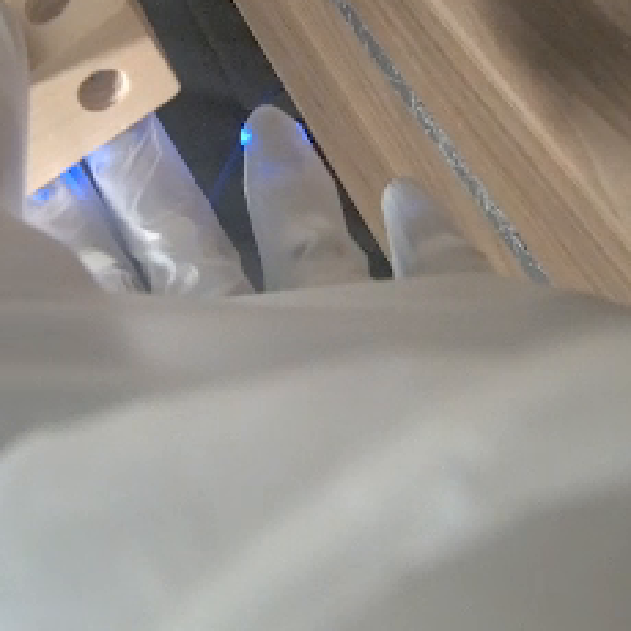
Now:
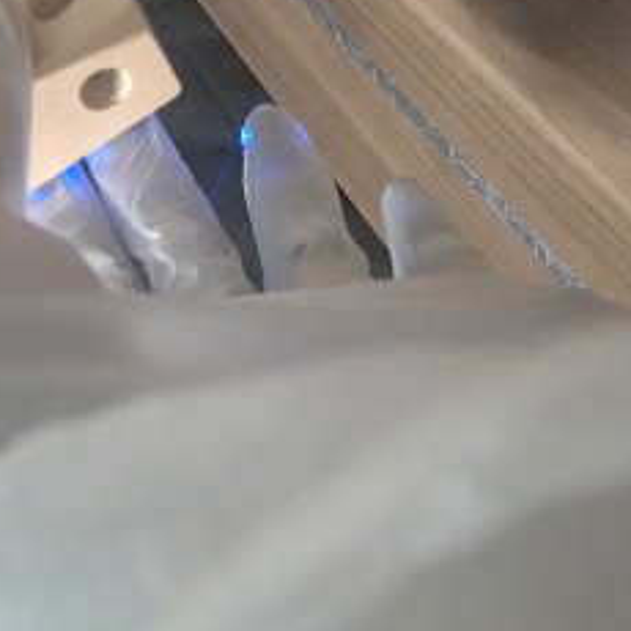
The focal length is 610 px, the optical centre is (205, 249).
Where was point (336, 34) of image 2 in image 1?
out of view
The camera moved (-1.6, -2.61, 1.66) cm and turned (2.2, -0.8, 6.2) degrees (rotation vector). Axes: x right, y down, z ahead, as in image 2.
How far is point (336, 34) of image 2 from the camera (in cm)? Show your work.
Same point in image 1: out of view, so can't triangulate
Depth ≈ 36.0 cm
